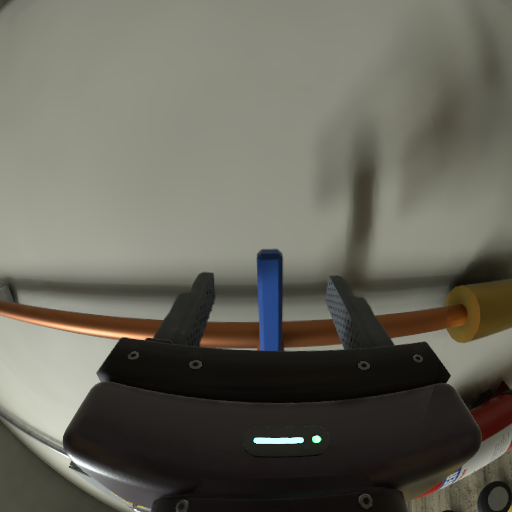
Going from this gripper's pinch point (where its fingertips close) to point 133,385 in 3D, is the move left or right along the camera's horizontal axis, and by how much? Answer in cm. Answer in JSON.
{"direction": "left", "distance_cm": 4.5}

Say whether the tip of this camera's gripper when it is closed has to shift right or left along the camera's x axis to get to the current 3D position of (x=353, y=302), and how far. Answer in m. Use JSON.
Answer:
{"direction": "right", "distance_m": 0.042}

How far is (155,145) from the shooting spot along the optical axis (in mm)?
206

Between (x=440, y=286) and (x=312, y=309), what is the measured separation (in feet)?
0.562

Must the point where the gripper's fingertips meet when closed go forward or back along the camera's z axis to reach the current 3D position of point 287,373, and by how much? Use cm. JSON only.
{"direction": "back", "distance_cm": 9.8}

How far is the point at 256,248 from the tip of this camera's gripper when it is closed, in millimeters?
83

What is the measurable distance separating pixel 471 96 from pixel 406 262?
0.726 ft

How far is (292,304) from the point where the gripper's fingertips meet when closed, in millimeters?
107

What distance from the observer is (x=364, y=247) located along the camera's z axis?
235 mm

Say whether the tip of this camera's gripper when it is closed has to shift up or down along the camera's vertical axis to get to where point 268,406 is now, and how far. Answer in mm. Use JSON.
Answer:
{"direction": "down", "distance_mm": 16}

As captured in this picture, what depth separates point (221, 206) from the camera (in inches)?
8.90

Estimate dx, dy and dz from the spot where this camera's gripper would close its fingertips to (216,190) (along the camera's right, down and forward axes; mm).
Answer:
(-47, -81, 58)

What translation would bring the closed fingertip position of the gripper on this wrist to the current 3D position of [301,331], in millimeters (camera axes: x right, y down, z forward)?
(31, 48, 53)

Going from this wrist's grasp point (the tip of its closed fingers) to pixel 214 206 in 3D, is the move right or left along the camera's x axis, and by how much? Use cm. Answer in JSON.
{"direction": "left", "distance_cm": 4.9}

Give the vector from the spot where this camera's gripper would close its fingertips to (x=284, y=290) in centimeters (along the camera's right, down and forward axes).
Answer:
(2.0, 1.5, 9.3)

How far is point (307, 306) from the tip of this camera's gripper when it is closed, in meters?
0.114

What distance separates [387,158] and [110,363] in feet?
0.838

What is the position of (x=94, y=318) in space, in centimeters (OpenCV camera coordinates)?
(-18.0, 7.0, 22.9)

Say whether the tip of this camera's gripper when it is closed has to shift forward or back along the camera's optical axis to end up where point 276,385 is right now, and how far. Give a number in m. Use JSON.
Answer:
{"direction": "back", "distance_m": 0.102}

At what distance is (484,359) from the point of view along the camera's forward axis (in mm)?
303
